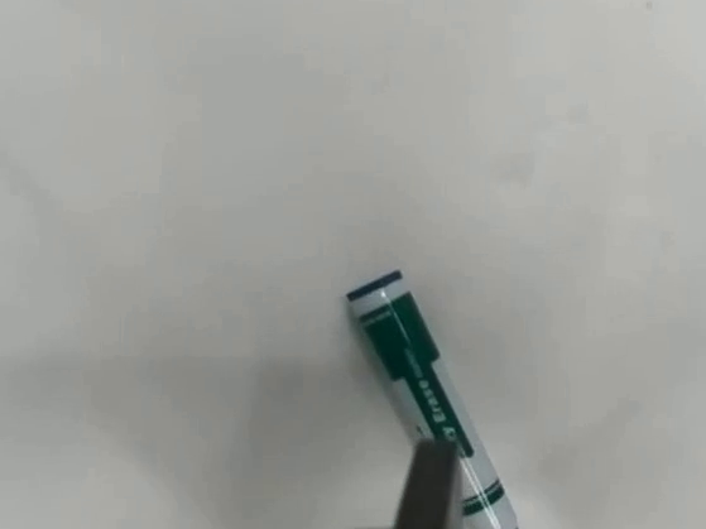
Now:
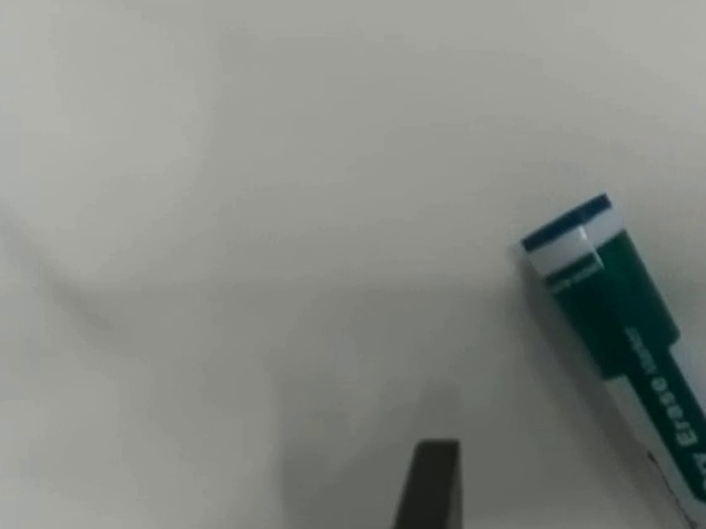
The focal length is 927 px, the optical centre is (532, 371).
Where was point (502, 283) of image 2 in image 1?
[333, 319]
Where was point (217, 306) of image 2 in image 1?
[147, 320]
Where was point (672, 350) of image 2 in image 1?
[433, 364]
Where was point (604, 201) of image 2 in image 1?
[398, 274]
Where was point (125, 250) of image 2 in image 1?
[88, 280]
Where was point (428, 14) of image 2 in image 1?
[298, 151]
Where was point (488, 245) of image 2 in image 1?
[326, 294]
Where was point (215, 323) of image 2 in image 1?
[145, 331]
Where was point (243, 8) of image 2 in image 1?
[181, 136]
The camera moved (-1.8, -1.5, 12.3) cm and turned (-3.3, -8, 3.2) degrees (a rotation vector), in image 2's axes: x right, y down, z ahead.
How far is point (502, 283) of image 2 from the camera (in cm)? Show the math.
In image 1: (333, 319)
Lens distortion: small
Without the rotation = (333, 319) rotated by (3.3, 8, -3.2) degrees = (461, 274)
Parallax in x = 461 - 502 = -41 px
Pixels from centre = 461 - 532 = -71 px
Depth = (focal length * move right - pixels from centre * move ahead) / parallax = (927 * (-1.8) - (-71) * 12.3) / (-41) = (-1668.6 - (-873.3)) / (-41) = -795.3 / (-41) = 19.4 cm
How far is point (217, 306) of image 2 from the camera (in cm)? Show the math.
In image 1: (147, 320)
Lens distortion: small
Without the rotation = (147, 320) rotated by (3.3, 8, -3.2) degrees = (287, 287)
Parallax in x = 287 - 217 = 70 px
Pixels from centre = 287 - 532 = -245 px
Depth = (focal length * move right - pixels from centre * move ahead) / parallax = (927 * (-1.8) - (-245) * 12.3) / 70 = (-1668.6 - (-3013.5)) / 70 = 1344.9 / 70 = 19.2 cm
